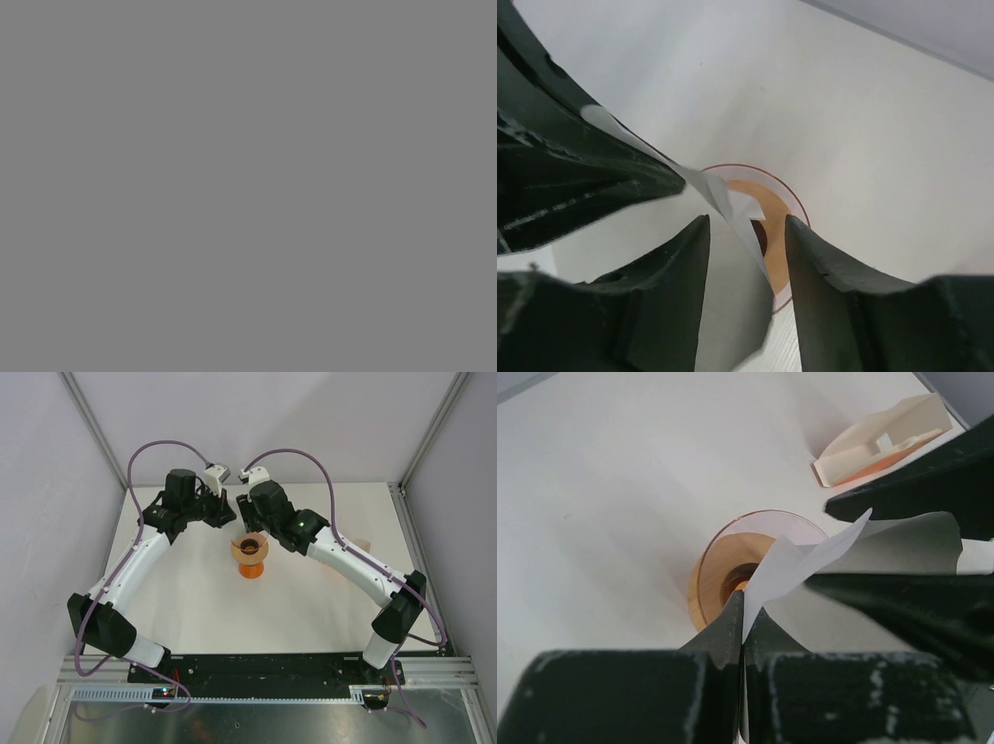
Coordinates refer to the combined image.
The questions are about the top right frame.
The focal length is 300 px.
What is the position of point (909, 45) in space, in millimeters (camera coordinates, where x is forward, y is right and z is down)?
(488, 261, -233)

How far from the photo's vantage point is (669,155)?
1.467 ft

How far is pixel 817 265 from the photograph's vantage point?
0.086 meters

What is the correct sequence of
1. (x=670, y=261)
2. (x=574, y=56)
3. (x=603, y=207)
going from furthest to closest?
(x=574, y=56) > (x=603, y=207) > (x=670, y=261)

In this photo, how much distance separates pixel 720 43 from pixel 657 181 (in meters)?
0.411

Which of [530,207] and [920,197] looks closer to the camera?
[530,207]

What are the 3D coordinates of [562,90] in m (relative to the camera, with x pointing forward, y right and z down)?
(0.102, -0.063, -0.033)

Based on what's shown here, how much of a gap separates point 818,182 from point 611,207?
1.115 ft

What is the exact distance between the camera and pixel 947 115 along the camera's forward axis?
0.461m

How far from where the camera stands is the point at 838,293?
63 mm

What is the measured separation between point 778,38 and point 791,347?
460mm

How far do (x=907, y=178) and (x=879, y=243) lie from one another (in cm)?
10.5

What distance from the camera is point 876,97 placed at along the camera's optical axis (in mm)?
467

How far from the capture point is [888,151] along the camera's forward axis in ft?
1.473

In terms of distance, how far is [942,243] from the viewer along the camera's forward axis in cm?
42.1

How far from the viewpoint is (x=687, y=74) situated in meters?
0.475
